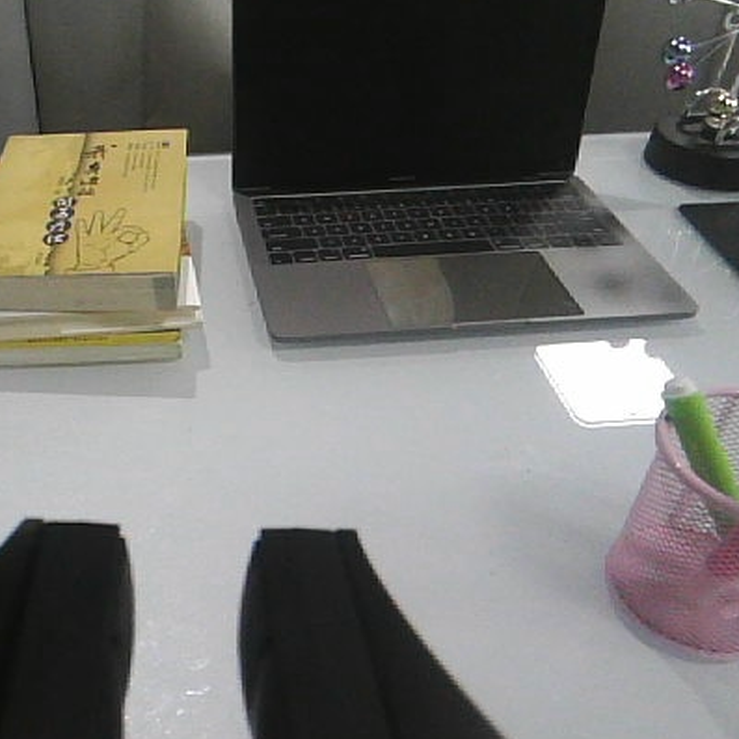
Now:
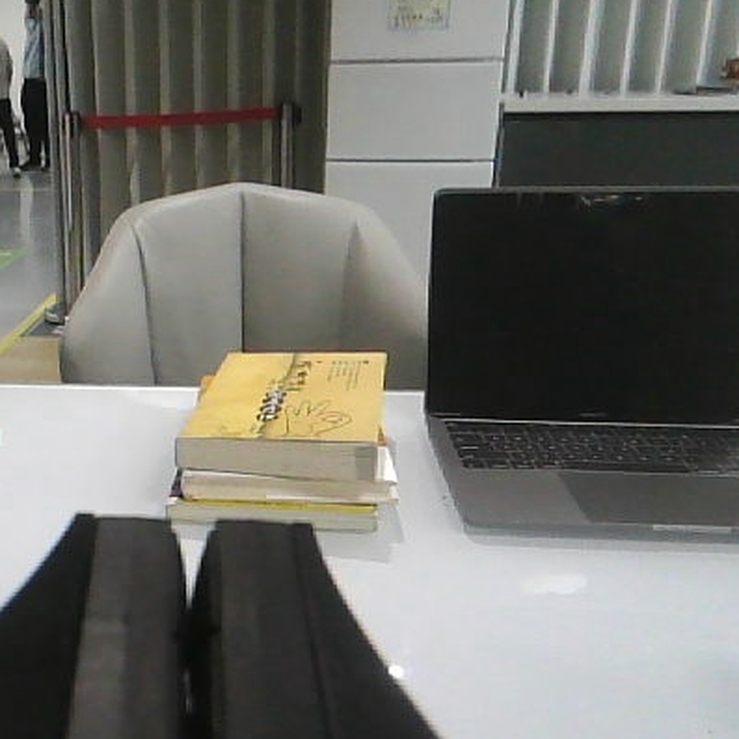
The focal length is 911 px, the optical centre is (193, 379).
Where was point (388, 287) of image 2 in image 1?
[192, 3]
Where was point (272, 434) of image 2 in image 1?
[61, 267]
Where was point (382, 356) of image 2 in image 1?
[183, 133]
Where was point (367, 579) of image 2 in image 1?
[174, 421]
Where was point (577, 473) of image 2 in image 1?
[384, 262]
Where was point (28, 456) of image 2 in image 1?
out of view
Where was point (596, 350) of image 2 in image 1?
[408, 110]
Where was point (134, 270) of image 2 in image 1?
out of view
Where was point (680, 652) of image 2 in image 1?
[471, 477]
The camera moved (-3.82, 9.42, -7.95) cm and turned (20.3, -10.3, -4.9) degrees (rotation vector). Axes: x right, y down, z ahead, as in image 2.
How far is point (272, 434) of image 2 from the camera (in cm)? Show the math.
Match in image 1: (61, 267)
Lens distortion: small
Corrected for the turn = (61, 267) rotated by (-20.3, 10.3, 4.9) degrees = (222, 590)
Disparity in y = 590 - 434 = 156 px
Pixels from centre = 590 - 379 = 211 px
Depth = (focal length * move down - pixels from centre * move ahead) / disparity = (911 * 9.42 - 211 * (-7.95)) / 156 = (8581.62 - (-1677.45)) / 156 = 10259.07 / 156 = 65.8 cm
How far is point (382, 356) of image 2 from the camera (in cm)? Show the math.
Match in image 1: (183, 133)
Lens distortion: small
Corrected for the turn = (183, 133) rotated by (-20.3, 10.3, 4.9) degrees = (355, 468)
Disparity in y = 468 - 356 = 112 px
Pixels from centre = 468 - 379 = 89 px
Depth = (focal length * move down - pixels from centre * move ahead) / disparity = (911 * 9.42 - 89 * (-7.95)) / 112 = (8581.62 - (-707.55)) / 112 = 9289.17 / 112 = 82.9 cm
